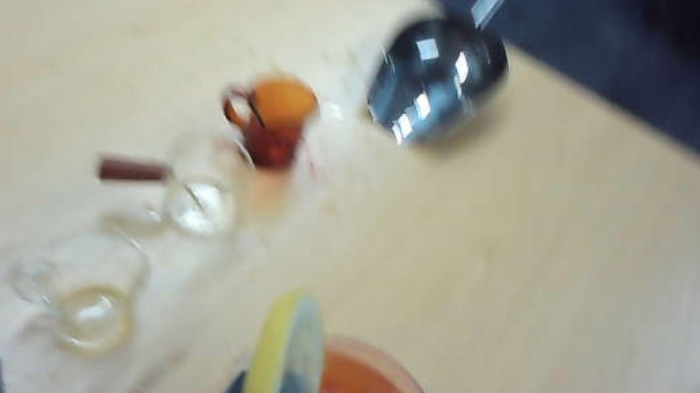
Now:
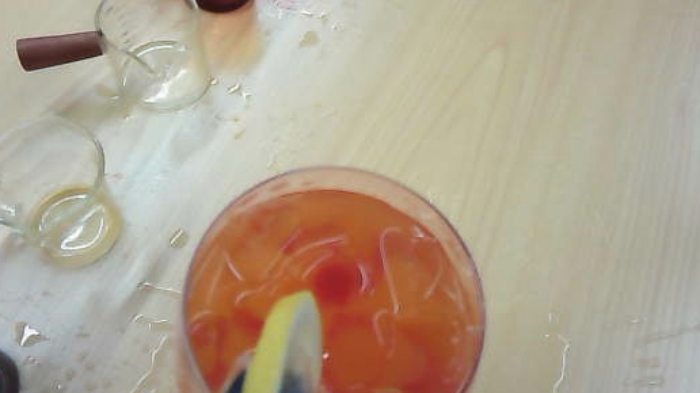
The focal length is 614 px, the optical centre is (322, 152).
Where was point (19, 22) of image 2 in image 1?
[101, 136]
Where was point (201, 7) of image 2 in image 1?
[253, 164]
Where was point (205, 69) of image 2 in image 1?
[240, 213]
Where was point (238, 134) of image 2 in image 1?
[252, 277]
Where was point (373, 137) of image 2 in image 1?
[366, 311]
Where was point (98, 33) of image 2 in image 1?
[167, 164]
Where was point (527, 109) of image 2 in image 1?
[501, 322]
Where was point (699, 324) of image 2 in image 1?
out of view
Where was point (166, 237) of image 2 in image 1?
[168, 353]
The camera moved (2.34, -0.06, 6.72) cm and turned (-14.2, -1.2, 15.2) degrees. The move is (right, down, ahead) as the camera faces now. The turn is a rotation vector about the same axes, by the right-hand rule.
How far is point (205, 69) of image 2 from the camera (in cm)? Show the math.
In image 1: (240, 213)
Lens distortion: small
With the camera's turn undone = (240, 213) rotated by (14.2, 1.2, -15.2) degrees = (251, 80)
Disparity in x = 251 - 205 = 46 px
Pixels from centre = 251 - 322 = -71 px
Depth = (focal length * move right - pixels from centre * move ahead) / disparity = (614 * 2.34 - (-71) * 6.72) / 46 = (1436.76 - (-477.12)) / 46 = 1913.88 / 46 = 41.6 cm
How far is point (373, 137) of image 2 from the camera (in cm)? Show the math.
In image 1: (366, 311)
Lens distortion: small
With the camera's turn undone = (366, 311) rotated by (14.2, 1.2, -15.2) degrees = (397, 139)
Disparity in x = 397 - 373 = 24 px
Pixels from centre = 397 - 322 = 75 px
Depth = (focal length * move right - pixels from centre * move ahead) / disparity = (614 * 2.34 - 75 * 6.72) / 24 = (1436.76 - 504) / 24 = 932.76 / 24 = 38.9 cm
